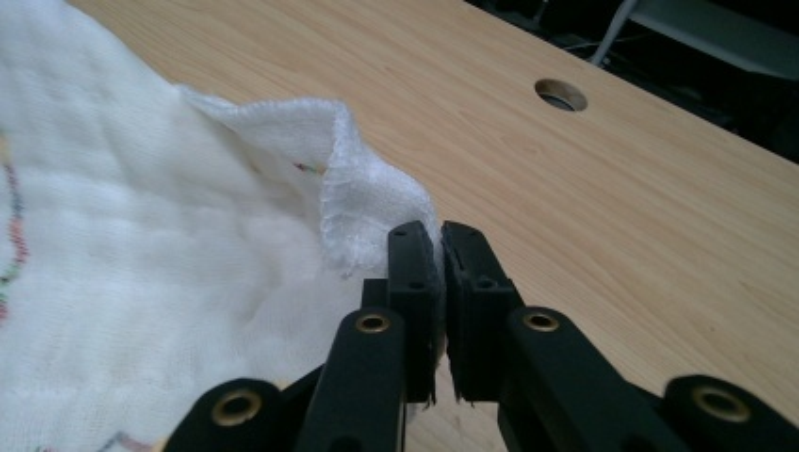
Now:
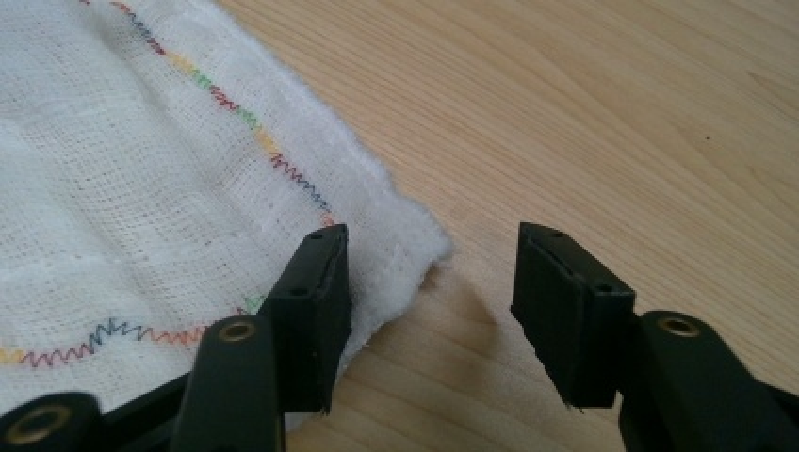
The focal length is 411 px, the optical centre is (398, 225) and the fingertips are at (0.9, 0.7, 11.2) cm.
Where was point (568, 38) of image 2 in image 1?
[609, 248]
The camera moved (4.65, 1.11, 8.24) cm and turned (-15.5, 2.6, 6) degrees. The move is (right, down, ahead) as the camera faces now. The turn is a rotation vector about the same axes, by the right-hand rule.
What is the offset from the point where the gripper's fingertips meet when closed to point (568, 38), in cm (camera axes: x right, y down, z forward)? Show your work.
Same point in image 1: (609, 248)
Lens distortion: small
Without the rotation = (609, 248) rotated by (15.5, -2.6, -6) degrees = (587, 115)
Parallax in y = 115 - 38 = 77 px
Pixels from centre = 115 - 225 = -110 px
Depth = (focal length * move down - pixels from centre * move ahead) / parallax = (411 * 1.11 - (-110) * 8.24) / 77 = (456.21 - (-906.4)) / 77 = 1362.61 / 77 = 17.7 cm
Right of the camera = (x - centre x) * depth / focal length = (568 - 398) * 17.7 / 411 = 7.3 cm
Down from the camera = (y - centre y) * depth / focal length = (38 - 225) * 17.7 / 411 = -8.1 cm
From the fingertips = (right, down, depth) - fingertips = (7.3, -8.1, 17.7) - (0.9, 0.7, 11.2) = (6.4, -8.8, 6.5) cm
Between the fingers? no
